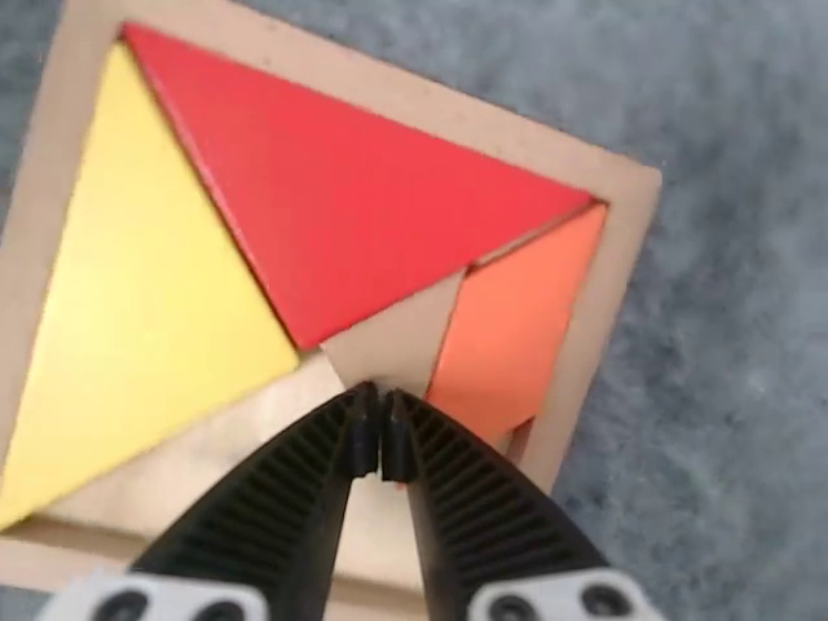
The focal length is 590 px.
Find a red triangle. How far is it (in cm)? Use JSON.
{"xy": [352, 207], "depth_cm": 13.1}
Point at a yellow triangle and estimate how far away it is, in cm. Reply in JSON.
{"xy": [159, 330], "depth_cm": 12.8}
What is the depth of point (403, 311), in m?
0.136
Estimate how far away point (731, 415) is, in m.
0.152
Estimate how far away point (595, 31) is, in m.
0.133
